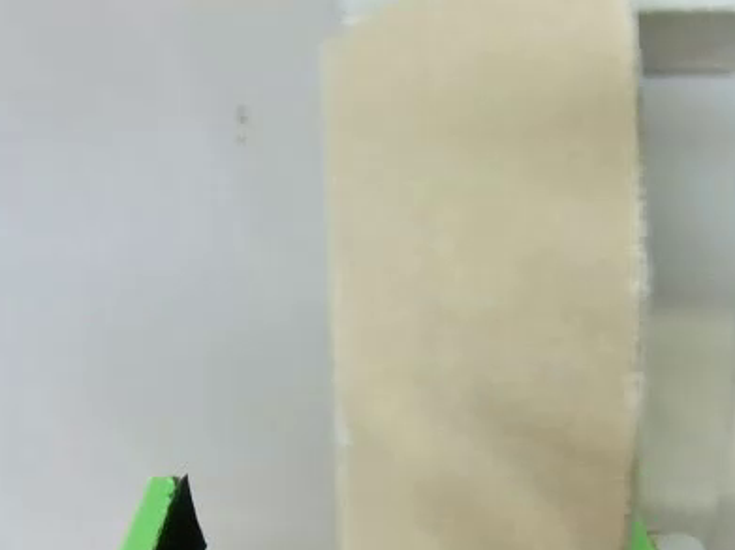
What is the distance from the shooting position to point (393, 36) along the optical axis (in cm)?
17.2

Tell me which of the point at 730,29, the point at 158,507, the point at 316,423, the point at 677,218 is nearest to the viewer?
the point at 158,507

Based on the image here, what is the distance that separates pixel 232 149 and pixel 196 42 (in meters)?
0.06

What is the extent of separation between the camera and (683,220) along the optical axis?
0.835 ft

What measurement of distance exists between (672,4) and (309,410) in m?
0.26

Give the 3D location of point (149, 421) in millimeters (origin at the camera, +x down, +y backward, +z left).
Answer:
(89, -391, 131)

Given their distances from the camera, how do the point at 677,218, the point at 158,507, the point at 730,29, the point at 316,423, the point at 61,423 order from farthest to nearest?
1. the point at 61,423
2. the point at 316,423
3. the point at 677,218
4. the point at 730,29
5. the point at 158,507

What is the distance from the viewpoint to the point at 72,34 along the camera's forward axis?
1.255 ft

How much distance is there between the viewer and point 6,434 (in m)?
0.46

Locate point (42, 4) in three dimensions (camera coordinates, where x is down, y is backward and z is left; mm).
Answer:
(-181, -393, 213)

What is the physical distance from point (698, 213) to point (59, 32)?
38.0 centimetres

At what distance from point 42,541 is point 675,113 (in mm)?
507

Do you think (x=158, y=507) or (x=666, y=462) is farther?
(x=666, y=462)

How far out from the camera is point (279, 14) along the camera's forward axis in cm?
32.1

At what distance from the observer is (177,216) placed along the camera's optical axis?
0.36 metres

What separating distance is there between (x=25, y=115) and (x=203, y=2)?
0.16m

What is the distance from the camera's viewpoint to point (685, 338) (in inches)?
10.21

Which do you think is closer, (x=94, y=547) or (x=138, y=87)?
(x=138, y=87)

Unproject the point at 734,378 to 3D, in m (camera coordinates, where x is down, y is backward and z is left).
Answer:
(0.042, -0.252, -0.151)

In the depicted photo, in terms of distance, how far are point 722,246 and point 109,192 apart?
0.33m

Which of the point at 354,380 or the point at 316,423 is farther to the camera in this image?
the point at 316,423

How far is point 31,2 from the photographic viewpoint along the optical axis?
39.8 cm

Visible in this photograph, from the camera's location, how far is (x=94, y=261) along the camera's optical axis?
394 mm
